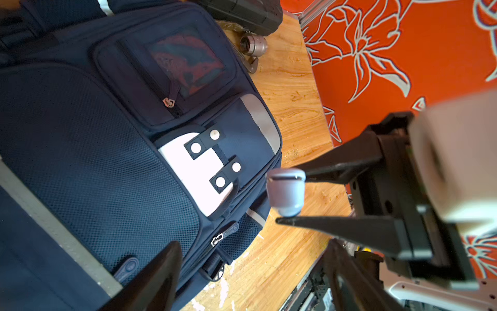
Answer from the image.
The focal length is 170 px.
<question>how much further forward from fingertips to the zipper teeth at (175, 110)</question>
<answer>Approximately 18.2 cm.</answer>
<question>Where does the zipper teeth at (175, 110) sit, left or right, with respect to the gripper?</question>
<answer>Left.</answer>
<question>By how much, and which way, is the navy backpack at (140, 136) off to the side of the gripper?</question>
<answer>13.2 cm to the left.</answer>
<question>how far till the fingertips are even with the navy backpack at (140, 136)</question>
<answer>Approximately 13.5 cm.</answer>
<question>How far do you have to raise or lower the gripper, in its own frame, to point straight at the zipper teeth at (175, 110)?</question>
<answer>2.4 cm up.</answer>
